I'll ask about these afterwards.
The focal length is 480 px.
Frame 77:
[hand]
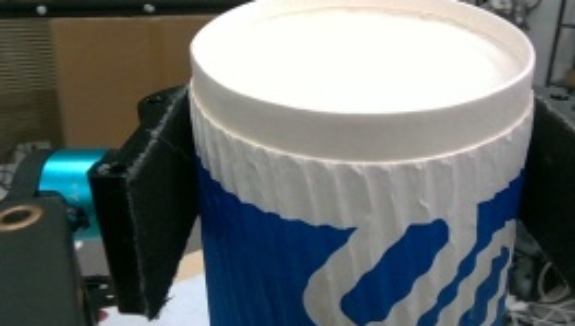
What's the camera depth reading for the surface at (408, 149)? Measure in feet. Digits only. 0.2
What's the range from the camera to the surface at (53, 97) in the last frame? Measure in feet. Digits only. 8.1
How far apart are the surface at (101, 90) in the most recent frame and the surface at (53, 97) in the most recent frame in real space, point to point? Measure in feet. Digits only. 2.3
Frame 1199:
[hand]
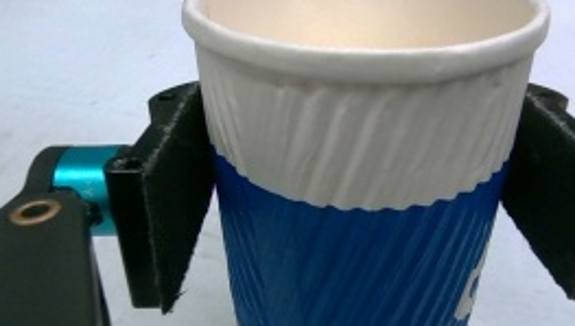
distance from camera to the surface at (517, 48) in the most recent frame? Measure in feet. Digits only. 0.2
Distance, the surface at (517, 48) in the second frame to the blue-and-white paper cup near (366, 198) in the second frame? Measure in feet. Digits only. 0.1
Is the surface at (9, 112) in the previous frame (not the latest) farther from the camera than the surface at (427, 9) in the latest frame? Yes
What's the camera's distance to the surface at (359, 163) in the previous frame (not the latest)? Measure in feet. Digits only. 0.2
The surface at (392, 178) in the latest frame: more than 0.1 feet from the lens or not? Yes
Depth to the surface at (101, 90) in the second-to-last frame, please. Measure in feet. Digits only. 6.3
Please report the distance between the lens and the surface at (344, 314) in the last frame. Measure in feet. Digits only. 0.3
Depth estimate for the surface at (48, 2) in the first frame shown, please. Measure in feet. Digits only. 3.7
